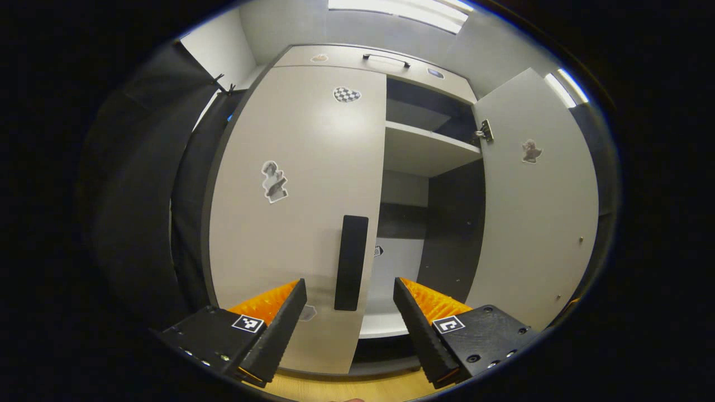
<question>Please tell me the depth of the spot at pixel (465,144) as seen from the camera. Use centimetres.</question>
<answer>29.6 centimetres</answer>
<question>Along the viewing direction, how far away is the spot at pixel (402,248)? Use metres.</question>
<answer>0.534 metres</answer>
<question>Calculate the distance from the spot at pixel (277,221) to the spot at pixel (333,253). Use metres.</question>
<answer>0.086 metres</answer>
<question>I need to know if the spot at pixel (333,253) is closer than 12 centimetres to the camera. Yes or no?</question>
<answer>no</answer>
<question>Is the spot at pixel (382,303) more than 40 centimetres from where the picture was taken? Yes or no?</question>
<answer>yes</answer>
